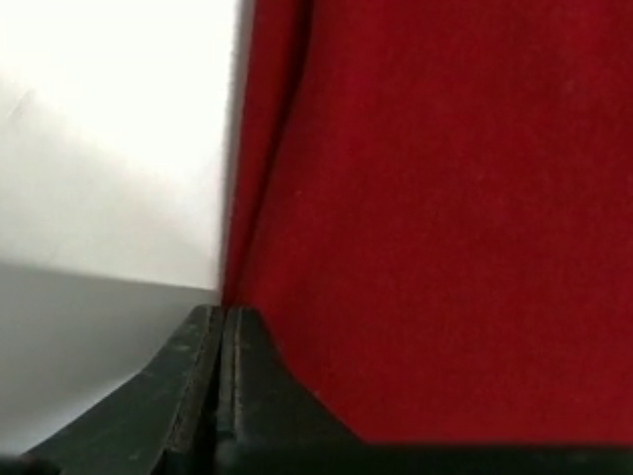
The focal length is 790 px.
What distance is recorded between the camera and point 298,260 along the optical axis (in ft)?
0.47

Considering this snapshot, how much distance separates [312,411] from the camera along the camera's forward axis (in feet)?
0.30

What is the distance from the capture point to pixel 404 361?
0.16 metres

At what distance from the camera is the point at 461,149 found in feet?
0.51

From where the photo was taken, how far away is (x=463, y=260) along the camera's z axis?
0.533 feet

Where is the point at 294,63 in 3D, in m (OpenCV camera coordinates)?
(-0.004, -0.031, 0.137)

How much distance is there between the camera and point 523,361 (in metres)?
0.18

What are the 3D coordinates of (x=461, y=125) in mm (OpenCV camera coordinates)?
(27, -22, 154)

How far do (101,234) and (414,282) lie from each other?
2.48 inches

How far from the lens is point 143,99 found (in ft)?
0.42

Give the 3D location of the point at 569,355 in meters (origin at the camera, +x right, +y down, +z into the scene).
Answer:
(0.058, 0.027, 0.186)

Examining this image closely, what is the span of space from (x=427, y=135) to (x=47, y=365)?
0.266 ft

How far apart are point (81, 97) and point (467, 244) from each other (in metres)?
0.08

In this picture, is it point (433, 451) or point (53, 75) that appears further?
point (53, 75)

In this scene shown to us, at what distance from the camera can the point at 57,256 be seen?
0.13 meters

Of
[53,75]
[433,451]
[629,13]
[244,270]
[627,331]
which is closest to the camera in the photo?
[433,451]

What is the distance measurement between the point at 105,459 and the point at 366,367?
88 millimetres

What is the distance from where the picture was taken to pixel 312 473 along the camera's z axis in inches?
1.31

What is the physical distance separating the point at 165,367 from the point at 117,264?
3.1cm

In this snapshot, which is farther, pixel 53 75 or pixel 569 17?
pixel 569 17

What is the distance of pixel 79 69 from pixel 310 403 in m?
0.06

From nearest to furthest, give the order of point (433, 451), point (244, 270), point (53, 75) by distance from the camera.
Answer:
1. point (433, 451)
2. point (53, 75)
3. point (244, 270)

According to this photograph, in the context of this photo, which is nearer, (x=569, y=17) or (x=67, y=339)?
(x=67, y=339)
